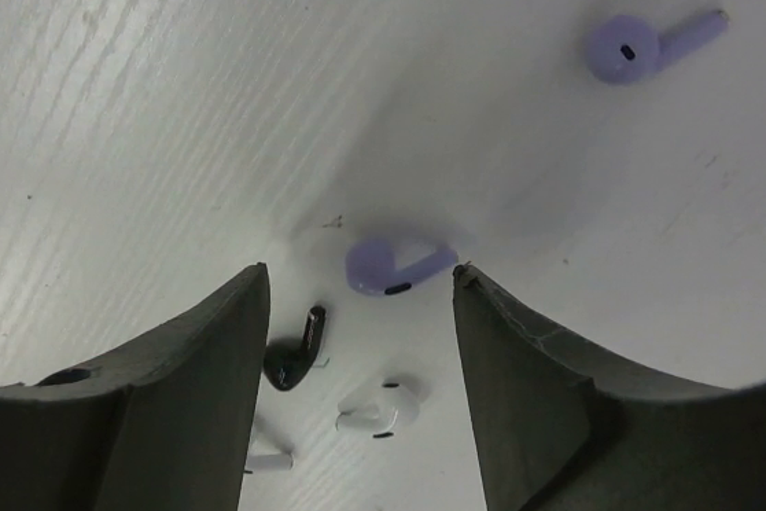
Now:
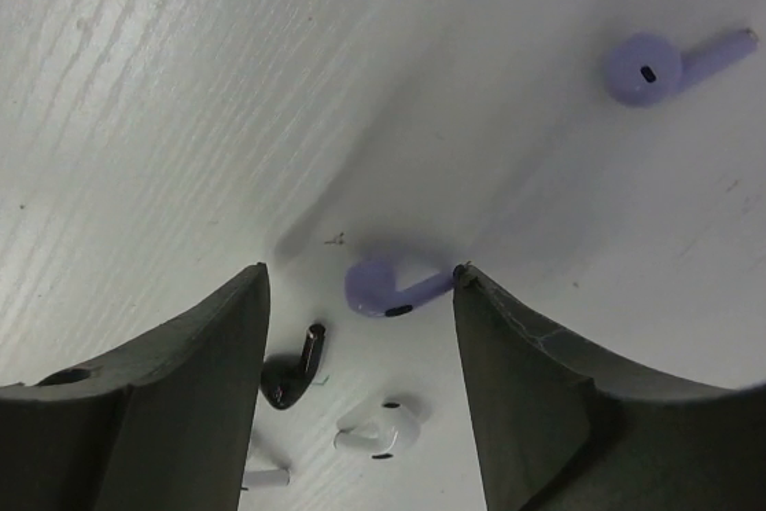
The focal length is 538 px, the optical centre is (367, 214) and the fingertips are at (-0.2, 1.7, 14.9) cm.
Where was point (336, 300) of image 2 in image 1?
[337, 280]
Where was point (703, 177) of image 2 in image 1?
[683, 153]
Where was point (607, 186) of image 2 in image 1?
[593, 162]
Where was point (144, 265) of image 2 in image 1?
[149, 252]
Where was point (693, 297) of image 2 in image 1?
[678, 272]
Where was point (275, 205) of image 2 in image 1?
[275, 189]
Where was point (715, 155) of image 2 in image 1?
[694, 131]
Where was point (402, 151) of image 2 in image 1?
[399, 134]
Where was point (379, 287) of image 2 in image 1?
[379, 267]
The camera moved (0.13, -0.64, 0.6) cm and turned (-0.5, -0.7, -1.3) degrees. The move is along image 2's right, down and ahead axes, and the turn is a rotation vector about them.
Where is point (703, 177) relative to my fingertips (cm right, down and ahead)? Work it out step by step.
Same point in image 1: (683, 153)
Lens distortion: small
Without the rotation = (683, 153) rotated by (0.5, 0.7, 1.3) degrees = (694, 155)
Shift in y = 155 - 177 = -22 px
Pixels from centre = 155 - 214 = -59 px
Depth = (focal length · move down - pixels from centre · move ahead) / shift = (538 · (-0.64) - (-59) · 0.6) / (-22) = (-344.32 - (-35.4)) / (-22) = -308.92 / (-22) = 14.0 cm
Right of the camera = (x - centre x) · depth / focal length = (703 - 367) · 14.0 / 538 = 8.7 cm
Down from the camera = (y - centre y) · depth / focal length = (177 - 214) · 14.0 / 538 = -1.0 cm
From the fingertips = (right, down, depth) - fingertips = (8.7, -1.0, 14.0) - (-0.2, 1.7, 14.9) = (8.9, -2.7, -0.9) cm
Between the fingers? no
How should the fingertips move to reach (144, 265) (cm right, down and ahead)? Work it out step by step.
Same point in image 1: (149, 252)
Lens distortion: small
Without the rotation = (149, 252) rotated by (0.5, 0.7, 1.3) degrees = (156, 242)
Shift in y = 242 - 265 = -23 px
Pixels from centre = 242 - 214 = 28 px
Depth = (focal length · move down - pixels from centre · move ahead) / shift = (538 · (-0.64) - 28 · 0.6) / (-23) = (-344.32 - 16.8) / (-23) = -361.12 / (-23) = 15.7 cm
Right of the camera = (x - centre x) · depth / focal length = (144 - 367) · 15.7 / 538 = -6.5 cm
Down from the camera = (y - centre y) · depth / focal length = (265 - 214) · 15.7 / 538 = 1.5 cm
From the fingertips = (right, down, depth) - fingertips = (-6.5, 1.5, 15.7) - (-0.2, 1.7, 14.9) = (-6.3, -0.2, 0.8) cm
Between the fingers? no
